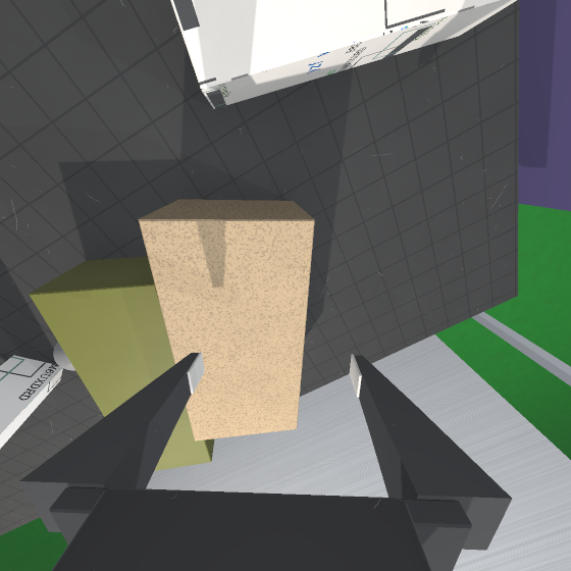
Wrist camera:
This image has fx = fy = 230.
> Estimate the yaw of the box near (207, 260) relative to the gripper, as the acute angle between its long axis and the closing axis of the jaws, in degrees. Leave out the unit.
88
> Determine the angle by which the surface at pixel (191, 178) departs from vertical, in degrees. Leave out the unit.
90
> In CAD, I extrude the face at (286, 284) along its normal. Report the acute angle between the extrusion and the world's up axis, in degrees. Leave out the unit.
0
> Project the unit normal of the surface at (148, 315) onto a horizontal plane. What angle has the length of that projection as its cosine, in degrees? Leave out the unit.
90
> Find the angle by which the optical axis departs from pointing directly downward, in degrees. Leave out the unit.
28
